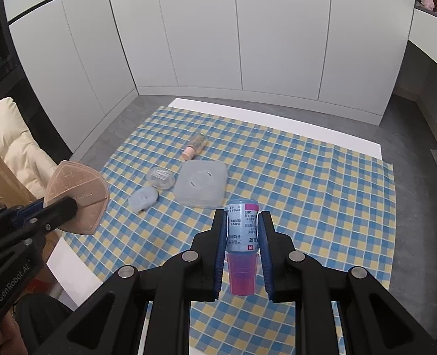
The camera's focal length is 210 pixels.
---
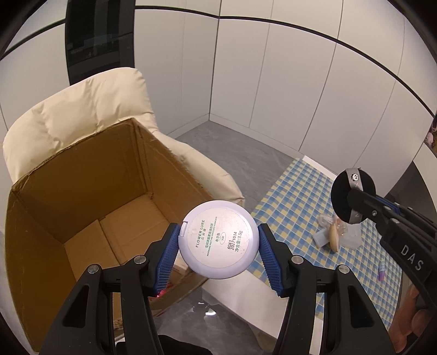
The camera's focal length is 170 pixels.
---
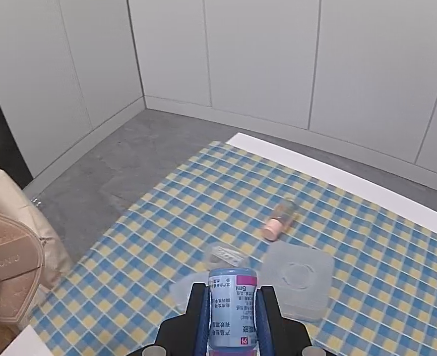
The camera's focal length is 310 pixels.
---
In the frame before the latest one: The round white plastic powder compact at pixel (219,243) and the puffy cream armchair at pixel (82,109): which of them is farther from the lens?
The puffy cream armchair.
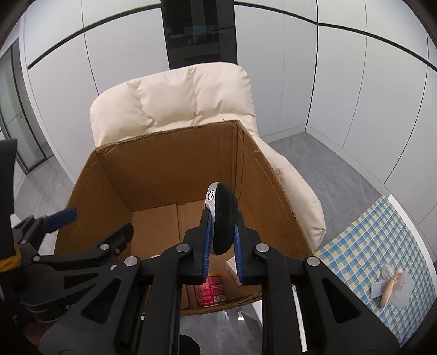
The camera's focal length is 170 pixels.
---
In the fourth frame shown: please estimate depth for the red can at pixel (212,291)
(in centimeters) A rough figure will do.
Roughly 23 centimetres.
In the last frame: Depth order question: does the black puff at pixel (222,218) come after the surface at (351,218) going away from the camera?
No.
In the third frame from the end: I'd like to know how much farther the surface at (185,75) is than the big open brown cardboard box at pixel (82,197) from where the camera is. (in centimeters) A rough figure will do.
Roughly 74 centimetres.
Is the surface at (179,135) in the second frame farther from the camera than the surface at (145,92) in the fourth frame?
Yes.
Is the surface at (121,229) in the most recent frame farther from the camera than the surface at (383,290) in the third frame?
No.
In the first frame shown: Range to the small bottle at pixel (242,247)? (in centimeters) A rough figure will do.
Roughly 11 centimetres.
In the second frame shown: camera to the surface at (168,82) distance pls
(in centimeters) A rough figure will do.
Roughly 94 centimetres.
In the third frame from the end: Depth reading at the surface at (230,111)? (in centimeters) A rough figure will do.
Roughly 139 centimetres.
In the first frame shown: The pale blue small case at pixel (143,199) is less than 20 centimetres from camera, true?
No.
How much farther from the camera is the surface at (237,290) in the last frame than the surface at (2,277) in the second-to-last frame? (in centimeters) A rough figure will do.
13 centimetres.
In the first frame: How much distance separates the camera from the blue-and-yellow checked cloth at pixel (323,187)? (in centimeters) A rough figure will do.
Roughly 32 centimetres.
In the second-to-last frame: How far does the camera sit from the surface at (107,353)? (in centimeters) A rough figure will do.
Roughly 28 centimetres.
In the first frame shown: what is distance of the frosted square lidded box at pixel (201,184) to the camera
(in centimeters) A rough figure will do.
Roughly 33 centimetres.
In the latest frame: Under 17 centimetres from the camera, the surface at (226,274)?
No.
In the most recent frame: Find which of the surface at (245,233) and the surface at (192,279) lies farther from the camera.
The surface at (245,233).
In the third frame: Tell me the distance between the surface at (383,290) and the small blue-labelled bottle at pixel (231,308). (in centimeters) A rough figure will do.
Roughly 29 centimetres.
